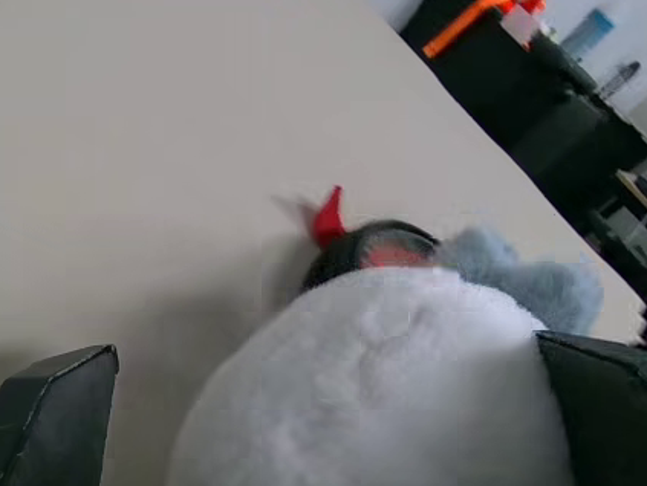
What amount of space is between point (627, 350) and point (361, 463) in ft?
0.133

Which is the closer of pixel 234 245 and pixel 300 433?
pixel 300 433

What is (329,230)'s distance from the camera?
0.227 meters

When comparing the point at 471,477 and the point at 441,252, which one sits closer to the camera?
the point at 471,477

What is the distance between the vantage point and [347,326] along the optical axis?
0.093m

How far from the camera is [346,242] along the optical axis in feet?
0.631

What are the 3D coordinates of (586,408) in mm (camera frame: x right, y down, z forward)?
(37, 24, 88)

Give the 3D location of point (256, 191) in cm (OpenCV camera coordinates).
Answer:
(-2.5, -1.9, 22.3)

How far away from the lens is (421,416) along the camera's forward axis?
0.291 feet

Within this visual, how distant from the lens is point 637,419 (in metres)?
0.076

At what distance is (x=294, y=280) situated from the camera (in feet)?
0.660

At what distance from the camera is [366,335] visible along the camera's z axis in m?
0.092

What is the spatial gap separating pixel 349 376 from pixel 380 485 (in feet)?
0.052

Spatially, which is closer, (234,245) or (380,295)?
(380,295)

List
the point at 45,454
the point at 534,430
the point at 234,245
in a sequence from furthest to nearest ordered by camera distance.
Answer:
the point at 234,245 > the point at 534,430 > the point at 45,454

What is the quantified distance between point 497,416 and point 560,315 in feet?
0.188

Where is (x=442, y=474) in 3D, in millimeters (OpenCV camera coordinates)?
(17, 33, 87)

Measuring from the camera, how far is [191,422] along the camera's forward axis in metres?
0.091

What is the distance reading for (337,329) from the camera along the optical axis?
3.64 inches

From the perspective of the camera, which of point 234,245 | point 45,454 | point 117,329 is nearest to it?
point 45,454

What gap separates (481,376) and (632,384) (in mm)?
21
